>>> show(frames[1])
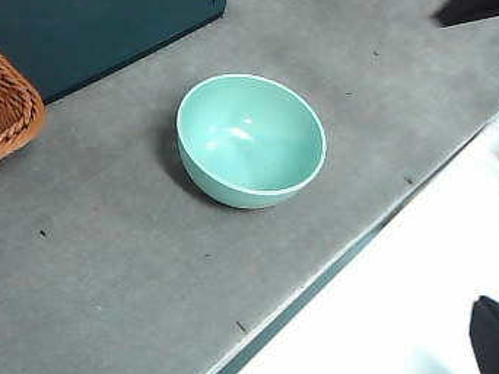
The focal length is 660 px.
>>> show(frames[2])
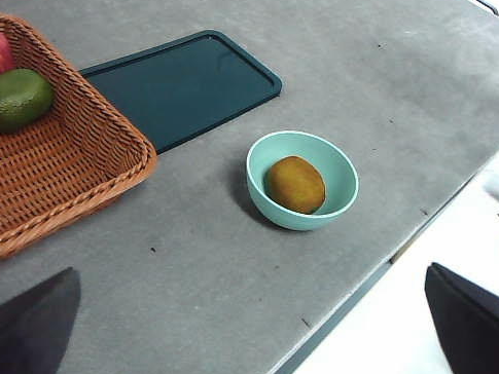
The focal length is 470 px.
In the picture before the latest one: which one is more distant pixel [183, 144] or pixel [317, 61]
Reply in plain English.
Pixel [317, 61] is the more distant one.
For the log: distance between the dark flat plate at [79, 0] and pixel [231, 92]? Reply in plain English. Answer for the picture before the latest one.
Looks like 18.4 cm.
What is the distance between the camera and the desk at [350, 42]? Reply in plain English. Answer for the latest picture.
Approximately 77.5 cm.
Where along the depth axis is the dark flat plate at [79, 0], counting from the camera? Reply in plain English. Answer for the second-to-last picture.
It's roughly 61.5 cm from the lens.
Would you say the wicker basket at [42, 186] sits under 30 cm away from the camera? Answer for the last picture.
No.
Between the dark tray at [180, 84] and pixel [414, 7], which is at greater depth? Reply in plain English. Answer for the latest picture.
That would be pixel [414, 7].
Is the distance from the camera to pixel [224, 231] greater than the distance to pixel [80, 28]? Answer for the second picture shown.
No.
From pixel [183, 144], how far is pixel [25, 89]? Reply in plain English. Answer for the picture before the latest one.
Best guess: 12.0 cm.
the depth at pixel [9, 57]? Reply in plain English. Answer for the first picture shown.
Maybe 55.6 cm.
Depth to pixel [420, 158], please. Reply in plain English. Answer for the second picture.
Somewhere near 61.8 cm.
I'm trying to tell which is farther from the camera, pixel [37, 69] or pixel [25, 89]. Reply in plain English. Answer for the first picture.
Pixel [37, 69] is further.
